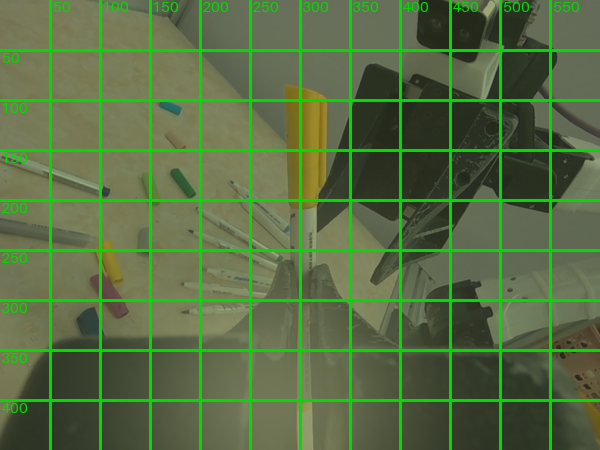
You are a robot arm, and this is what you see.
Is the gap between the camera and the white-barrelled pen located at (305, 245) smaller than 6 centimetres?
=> nope
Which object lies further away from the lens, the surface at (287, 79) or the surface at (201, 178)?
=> the surface at (287, 79)
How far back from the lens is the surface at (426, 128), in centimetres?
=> 24.2 centimetres
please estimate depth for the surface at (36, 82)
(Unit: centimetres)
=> 41.1 centimetres
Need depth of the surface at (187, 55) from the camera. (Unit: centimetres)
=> 70.5 centimetres
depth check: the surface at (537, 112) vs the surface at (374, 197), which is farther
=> the surface at (537, 112)
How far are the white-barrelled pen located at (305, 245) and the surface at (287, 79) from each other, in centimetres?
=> 69.4 centimetres
